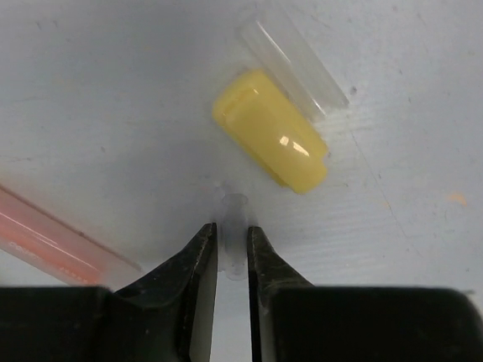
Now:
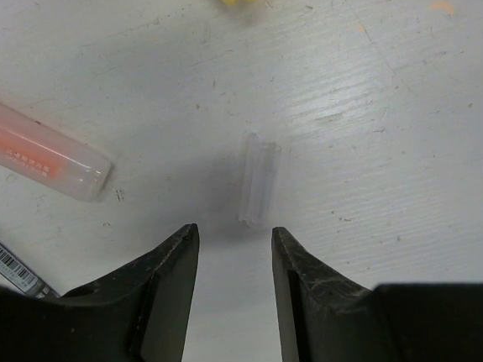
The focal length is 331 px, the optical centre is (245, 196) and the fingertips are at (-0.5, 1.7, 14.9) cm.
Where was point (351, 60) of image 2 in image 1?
[373, 226]
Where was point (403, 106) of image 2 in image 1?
[410, 263]
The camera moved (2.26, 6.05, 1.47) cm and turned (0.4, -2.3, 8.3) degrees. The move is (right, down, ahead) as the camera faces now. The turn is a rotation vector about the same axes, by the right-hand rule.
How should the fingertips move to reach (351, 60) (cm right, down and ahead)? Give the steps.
Match in image 1: (373, 226)
Lens distortion: small
Without the rotation = (373, 226) rotated by (-0.4, 2.3, -8.3) degrees = (392, 209)
Disparity in y = 209 − 60 = 149 px
Pixels from centre = 209 − 196 = 13 px
Depth = (focal length × move down − pixels from centre × move ahead) ÷ disparity = (331 × 6.05 − 13 × 1.47) ÷ 149 = (2002.55 − 19.11) ÷ 149 = 1983.44 ÷ 149 = 13.3 cm
Right of the camera = (x − centre x) × depth ÷ focal length = (351 − 245) × 13.3 ÷ 331 = 4.3 cm
Down from the camera = (y − centre y) × depth ÷ focal length = (60 − 196) × 13.3 ÷ 331 = -5.5 cm
Offset = (right, down, depth) − fingertips = (4.3, -5.5, 13.3) − (-0.5, 1.7, 14.9) = (4.8, -7.2, -1.6) cm
Would closing now pinch that exact spot? no
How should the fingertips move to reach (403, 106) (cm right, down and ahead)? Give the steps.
Match in image 1: (410, 263)
Lens distortion: small
Without the rotation = (410, 263) rotated by (-0.4, 2.3, -8.3) degrees = (435, 241)
Disparity in y = 241 − 106 = 135 px
Pixels from centre = 241 − 196 = 45 px
Depth = (focal length × move down − pixels from centre × move ahead) ÷ disparity = (331 × 6.05 − 45 × 1.47) ÷ 135 = (2002.55 − 66.15) ÷ 135 = 1936.4 ÷ 135 = 14.3 cm
Right of the camera = (x − centre x) × depth ÷ focal length = (403 − 245) × 14.3 ÷ 331 = 6.8 cm
Down from the camera = (y − centre y) × depth ÷ focal length = (106 − 196) × 14.3 ÷ 331 = -3.9 cm
Offset = (right, down, depth) − fingertips = (6.8, -3.9, 14.3) − (-0.5, 1.7, 14.9) = (7.3, -5.6, -0.6) cm
Would closing now pinch that exact spot? no
